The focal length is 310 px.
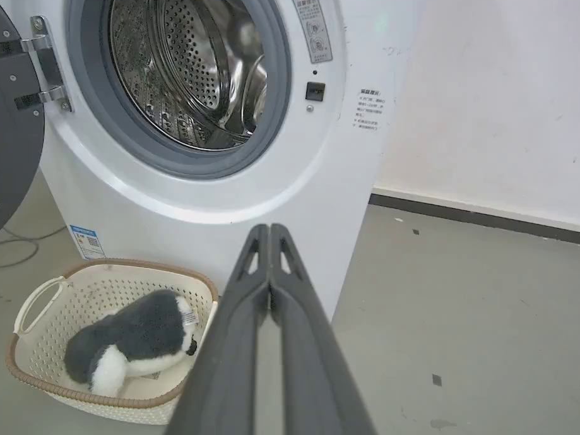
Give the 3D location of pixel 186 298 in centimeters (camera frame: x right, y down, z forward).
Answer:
(-19.6, 15.3, 57.2)

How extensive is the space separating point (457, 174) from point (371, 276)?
0.407m

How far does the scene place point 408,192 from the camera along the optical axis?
98.6 centimetres

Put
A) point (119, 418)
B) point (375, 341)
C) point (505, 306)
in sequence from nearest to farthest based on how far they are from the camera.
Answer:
point (119, 418) < point (375, 341) < point (505, 306)

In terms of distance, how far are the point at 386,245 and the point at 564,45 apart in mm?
603

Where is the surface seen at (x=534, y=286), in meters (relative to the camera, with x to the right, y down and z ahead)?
(0.617, 0.176, 0.816)

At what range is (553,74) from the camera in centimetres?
73.5

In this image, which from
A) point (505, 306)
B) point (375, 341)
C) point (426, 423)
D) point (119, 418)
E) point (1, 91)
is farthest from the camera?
point (505, 306)

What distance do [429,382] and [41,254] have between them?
0.948m

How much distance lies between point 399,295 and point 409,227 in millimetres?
283

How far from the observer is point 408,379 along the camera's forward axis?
598mm

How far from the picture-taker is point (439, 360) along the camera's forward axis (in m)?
0.634

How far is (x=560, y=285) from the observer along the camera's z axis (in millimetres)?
828

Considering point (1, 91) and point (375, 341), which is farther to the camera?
point (375, 341)

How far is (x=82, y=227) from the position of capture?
0.630m

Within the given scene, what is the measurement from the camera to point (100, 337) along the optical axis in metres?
0.481

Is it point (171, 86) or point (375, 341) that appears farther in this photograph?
point (171, 86)

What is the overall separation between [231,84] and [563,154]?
0.874 metres

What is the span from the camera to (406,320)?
704 mm

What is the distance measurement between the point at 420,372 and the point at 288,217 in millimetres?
410

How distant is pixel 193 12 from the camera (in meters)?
0.694

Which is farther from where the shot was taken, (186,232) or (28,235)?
(28,235)

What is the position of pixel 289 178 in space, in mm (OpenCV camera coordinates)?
(-1, -59, 469)
